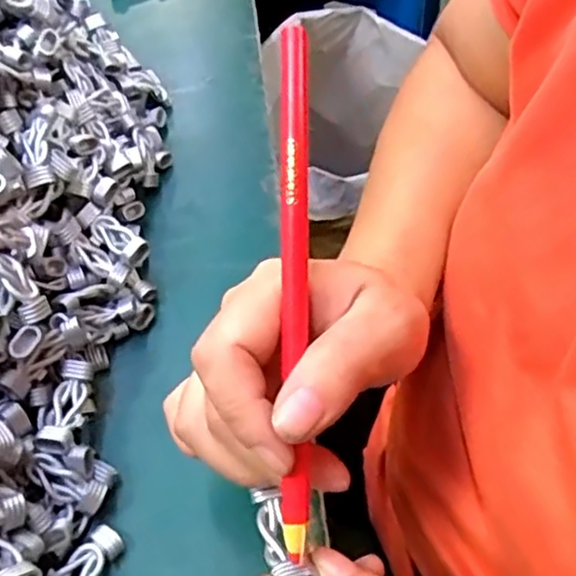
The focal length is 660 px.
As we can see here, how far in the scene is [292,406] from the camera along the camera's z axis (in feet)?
0.65

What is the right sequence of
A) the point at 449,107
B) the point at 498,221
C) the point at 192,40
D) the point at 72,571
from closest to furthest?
the point at 498,221 → the point at 72,571 → the point at 449,107 → the point at 192,40

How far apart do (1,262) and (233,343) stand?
0.468ft

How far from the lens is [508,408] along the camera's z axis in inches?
9.67

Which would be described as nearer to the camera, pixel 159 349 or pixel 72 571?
pixel 72 571

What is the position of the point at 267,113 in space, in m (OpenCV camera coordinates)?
(-0.014, -0.117, 0.442)

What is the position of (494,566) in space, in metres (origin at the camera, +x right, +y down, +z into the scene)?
(0.087, 0.117, 0.273)

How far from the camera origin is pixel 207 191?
40.9 centimetres

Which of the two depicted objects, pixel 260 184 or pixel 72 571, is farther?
pixel 260 184

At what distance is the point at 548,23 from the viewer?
22.6cm

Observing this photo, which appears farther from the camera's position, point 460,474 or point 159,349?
point 159,349

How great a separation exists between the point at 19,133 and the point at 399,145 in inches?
7.43

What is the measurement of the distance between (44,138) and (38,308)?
0.09 m

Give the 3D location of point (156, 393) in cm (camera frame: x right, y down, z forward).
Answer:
(-6.8, 5.5, 33.9)

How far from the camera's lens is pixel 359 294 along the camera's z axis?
226mm

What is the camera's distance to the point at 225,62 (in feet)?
1.54

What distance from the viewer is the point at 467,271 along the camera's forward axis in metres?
0.27

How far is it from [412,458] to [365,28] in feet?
1.82

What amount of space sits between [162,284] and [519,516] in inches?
8.71

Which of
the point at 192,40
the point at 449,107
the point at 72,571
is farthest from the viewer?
the point at 192,40

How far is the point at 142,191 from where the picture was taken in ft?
1.30

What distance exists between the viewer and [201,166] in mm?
419

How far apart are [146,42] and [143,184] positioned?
15.1 cm
